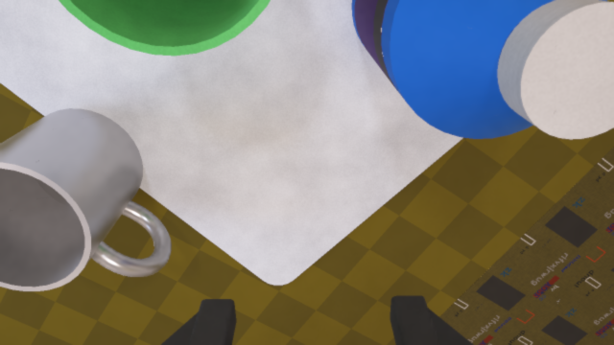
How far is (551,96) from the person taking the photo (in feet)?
0.332

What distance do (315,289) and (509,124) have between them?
9.09 inches

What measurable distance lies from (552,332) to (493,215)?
3.888 feet

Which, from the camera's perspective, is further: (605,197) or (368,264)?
(605,197)

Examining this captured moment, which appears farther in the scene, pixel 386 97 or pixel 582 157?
pixel 582 157

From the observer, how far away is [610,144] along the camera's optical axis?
0.292 meters

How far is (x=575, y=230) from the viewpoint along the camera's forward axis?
1.131m

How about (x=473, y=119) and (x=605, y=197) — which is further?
(x=605, y=197)

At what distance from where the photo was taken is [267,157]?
11.43 inches

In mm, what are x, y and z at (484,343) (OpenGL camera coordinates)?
(503, -484, -1287)

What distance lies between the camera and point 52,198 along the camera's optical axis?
29.5 centimetres

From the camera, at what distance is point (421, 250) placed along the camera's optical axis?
325 millimetres

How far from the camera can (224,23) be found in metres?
0.161

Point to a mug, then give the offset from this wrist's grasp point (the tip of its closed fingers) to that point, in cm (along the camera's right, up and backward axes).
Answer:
[92,187], offset (-10.9, 2.9, -10.5)

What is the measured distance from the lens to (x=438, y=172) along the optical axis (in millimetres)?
299

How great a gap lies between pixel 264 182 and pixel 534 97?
0.213 metres

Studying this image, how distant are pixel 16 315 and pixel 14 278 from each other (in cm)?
14.1

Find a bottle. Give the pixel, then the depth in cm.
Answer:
(467, 53), 12.3 cm

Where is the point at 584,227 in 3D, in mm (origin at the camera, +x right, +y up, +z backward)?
(688, -137, -1128)
